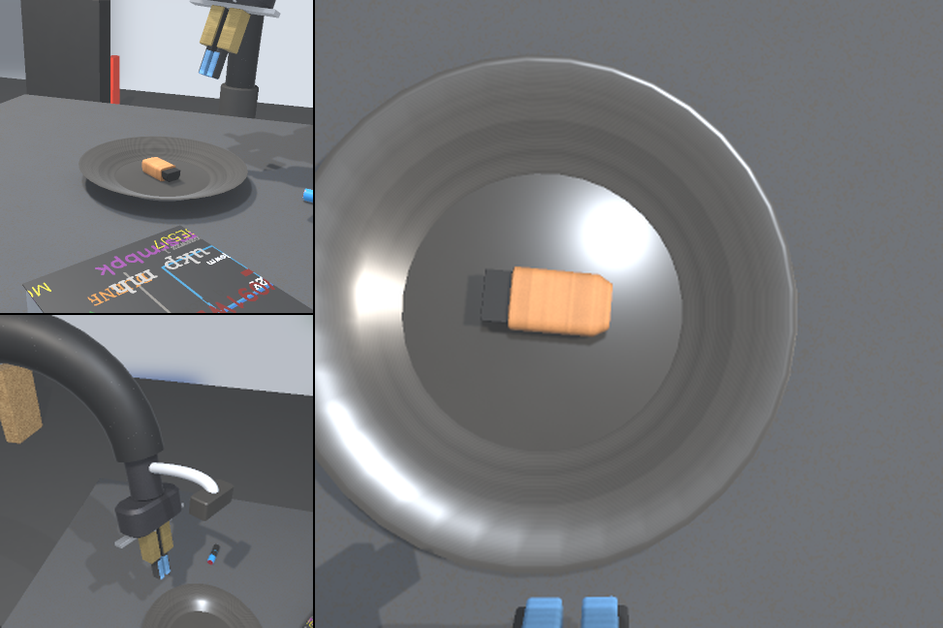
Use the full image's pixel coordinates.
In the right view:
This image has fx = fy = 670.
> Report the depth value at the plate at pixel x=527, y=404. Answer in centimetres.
About 28.3cm.
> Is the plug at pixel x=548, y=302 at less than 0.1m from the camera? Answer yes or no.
no
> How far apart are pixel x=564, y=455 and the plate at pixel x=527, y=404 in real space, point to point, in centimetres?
approx 2.6cm
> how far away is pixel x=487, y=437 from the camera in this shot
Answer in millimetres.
280mm, roughly.
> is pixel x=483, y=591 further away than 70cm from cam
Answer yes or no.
no
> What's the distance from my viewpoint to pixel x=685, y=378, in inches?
Roughly 11.3in from the viewpoint.
